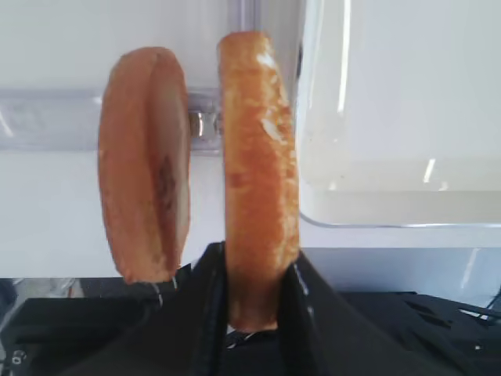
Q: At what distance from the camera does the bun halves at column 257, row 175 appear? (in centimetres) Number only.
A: 8.7
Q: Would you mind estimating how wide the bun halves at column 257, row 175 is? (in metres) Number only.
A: 0.017
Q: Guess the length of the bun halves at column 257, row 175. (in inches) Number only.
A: 3.1
